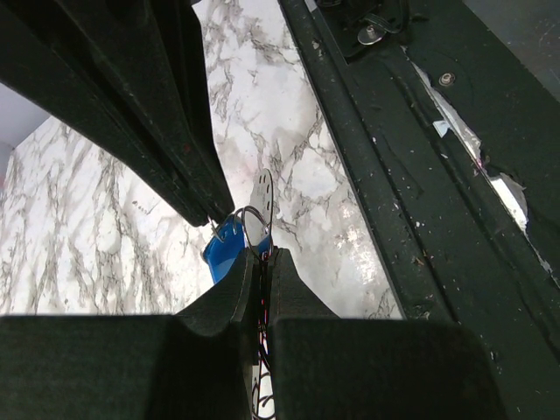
Of the two, the spot at pixel column 154, row 33 and the spot at pixel column 202, row 154, the one nearest the camera is the spot at pixel column 154, row 33.
The 3D distance between the spot at pixel column 202, row 154 and the spot at pixel column 460, row 17 comes to 29.7 cm.
The camera sees the spot at pixel column 460, row 17 at a depth of 29.5 cm.
The camera sees the spot at pixel column 136, row 345 at a depth of 3.2 cm.
Measured point to point, the spot at pixel column 240, row 80 and the spot at pixel column 332, row 139 are 17.2 cm apart.
The z-distance from the camera to the spot at pixel column 332, row 139 is 32.7 cm.
The distance between the lens and the spot at pixel column 240, row 80 is 42.9 cm.
